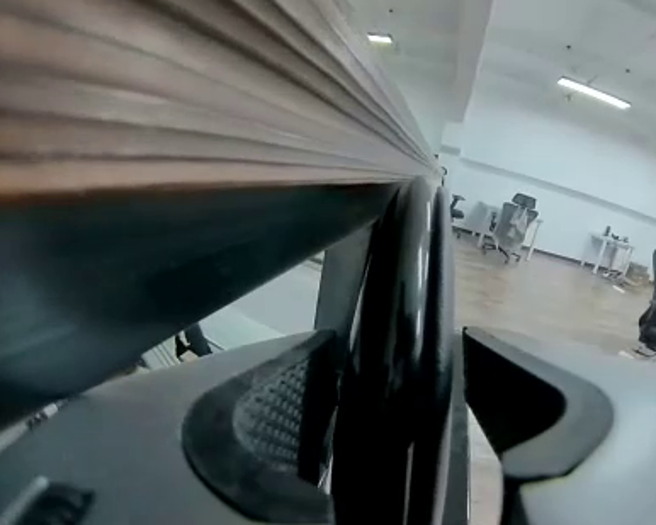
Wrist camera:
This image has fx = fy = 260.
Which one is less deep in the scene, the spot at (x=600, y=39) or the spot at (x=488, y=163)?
The spot at (x=600, y=39) sits closer.
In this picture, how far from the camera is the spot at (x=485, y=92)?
Maybe 349 centimeters.
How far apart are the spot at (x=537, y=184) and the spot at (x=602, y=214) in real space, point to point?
Roughly 164 centimeters in a straight line.
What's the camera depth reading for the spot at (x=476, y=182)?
It's roughly 417 centimeters from the lens.
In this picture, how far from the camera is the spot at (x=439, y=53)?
The camera is 329 centimeters from the spot at (x=439, y=53).
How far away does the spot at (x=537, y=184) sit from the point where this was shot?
Close to 362 centimeters.
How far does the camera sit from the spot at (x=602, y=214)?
The spot at (x=602, y=214) sits about 313 centimeters away.
